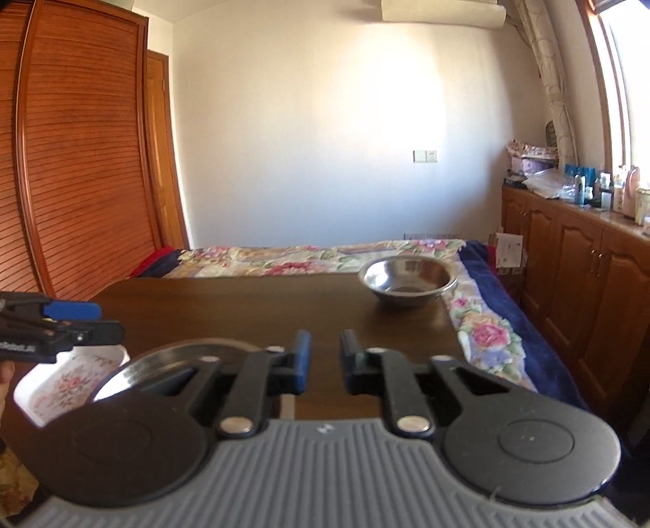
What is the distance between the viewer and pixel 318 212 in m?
2.099

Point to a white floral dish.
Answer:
[69, 382]

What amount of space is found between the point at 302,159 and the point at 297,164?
51 mm

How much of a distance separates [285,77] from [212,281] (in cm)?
187.5

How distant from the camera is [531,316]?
4.691ft

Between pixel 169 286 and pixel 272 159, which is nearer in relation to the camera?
pixel 169 286

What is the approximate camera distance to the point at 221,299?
0.423 m

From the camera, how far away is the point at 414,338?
0.299 m

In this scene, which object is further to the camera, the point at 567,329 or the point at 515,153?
the point at 515,153

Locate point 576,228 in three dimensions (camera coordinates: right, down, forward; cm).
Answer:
(109.0, -16.6, 96.4)

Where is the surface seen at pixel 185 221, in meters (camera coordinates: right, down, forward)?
(-1.175, -0.365, 2.226)

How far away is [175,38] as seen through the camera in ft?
5.622

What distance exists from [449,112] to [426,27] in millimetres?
669

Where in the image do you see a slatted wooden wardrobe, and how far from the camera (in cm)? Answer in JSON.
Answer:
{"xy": [81, 163], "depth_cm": 79.5}

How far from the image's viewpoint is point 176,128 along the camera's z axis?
2.001 meters

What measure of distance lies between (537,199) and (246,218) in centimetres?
198.4

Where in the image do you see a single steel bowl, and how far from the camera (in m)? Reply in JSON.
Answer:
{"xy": [408, 280], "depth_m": 0.399}

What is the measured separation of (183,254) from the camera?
1412 millimetres

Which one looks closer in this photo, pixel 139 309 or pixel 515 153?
pixel 139 309

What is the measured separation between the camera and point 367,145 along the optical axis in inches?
74.22
